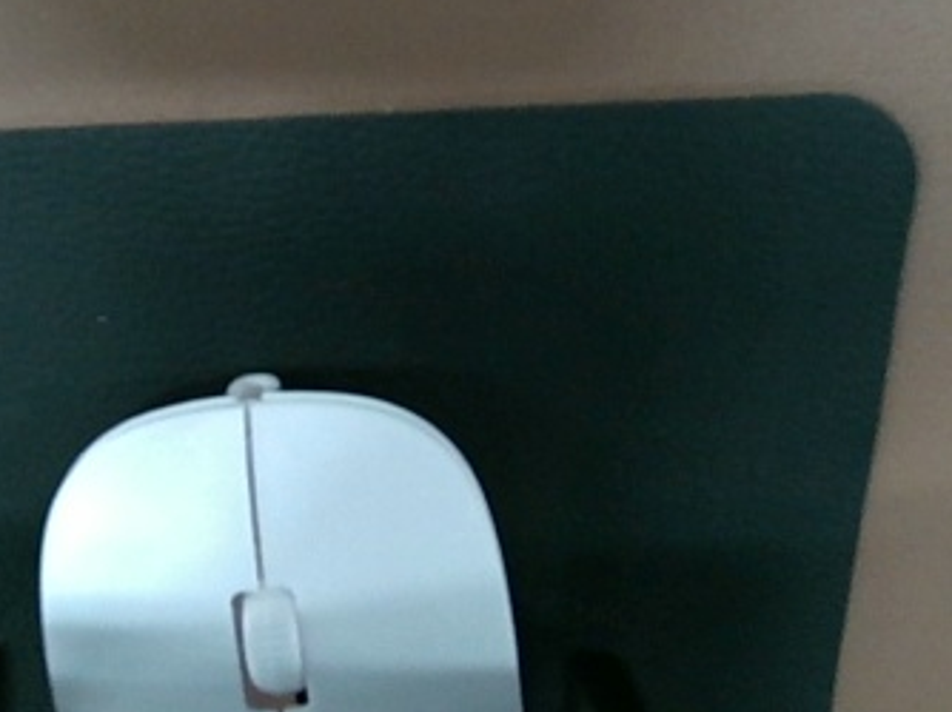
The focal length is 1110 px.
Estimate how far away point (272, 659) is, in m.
0.134
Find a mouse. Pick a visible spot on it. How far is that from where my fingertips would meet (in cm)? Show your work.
Where the fingertips would meet: pixel (287, 688), depth: about 16.4 cm
Mouse: pixel (275, 602), depth: about 13.2 cm
Ahead = object depth - fingertip depth = 13.2 - 16.4 = -3.2 cm
Right of the fingertips: about 0.1 cm
Down from the fingertips: about -2.3 cm
Straight-line distance = sqrt(ahead^2 + right^2 + down^2) = sqrt((-3.2)^2 + 0.1^2 + (-2.3)^2) = 3.9 cm
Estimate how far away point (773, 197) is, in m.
0.128
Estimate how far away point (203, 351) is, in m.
0.138
